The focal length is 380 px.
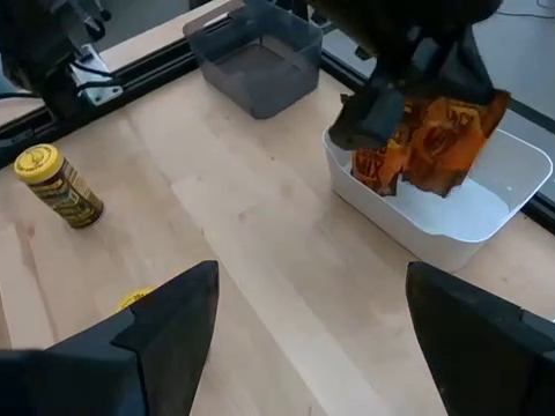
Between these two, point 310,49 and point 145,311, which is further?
point 310,49

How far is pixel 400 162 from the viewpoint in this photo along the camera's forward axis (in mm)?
390

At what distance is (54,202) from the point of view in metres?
0.432

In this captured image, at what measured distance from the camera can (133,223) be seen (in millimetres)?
472

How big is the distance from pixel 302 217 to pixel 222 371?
0.188 meters

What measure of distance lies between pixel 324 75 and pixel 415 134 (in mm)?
272

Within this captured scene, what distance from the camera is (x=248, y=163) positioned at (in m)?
0.505

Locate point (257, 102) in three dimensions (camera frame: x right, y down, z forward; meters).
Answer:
(-0.028, -0.147, 0.519)

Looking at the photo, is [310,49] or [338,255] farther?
[310,49]

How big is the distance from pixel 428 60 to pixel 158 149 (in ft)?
1.321

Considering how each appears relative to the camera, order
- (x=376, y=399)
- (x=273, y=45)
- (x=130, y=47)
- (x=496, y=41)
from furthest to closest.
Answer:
(x=496, y=41) → (x=130, y=47) → (x=273, y=45) → (x=376, y=399)

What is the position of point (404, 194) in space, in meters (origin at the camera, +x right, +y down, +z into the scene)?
(0.149, -0.016, 0.438)

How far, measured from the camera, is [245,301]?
39.2 centimetres

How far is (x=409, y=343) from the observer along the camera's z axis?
347 millimetres

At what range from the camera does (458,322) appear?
0.079m

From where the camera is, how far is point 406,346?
0.346 m

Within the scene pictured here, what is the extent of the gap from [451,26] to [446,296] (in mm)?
222
